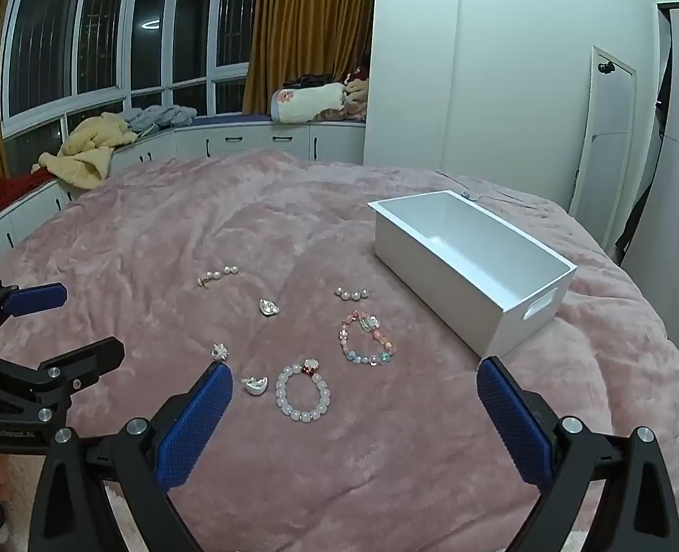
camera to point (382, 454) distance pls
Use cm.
about 25.3 cm
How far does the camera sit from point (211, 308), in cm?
about 37.4 cm
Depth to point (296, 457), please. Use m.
about 0.246 m
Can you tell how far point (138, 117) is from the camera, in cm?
about 168.5 cm
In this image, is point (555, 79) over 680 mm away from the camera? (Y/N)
Y
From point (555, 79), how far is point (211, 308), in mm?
about 1768 mm
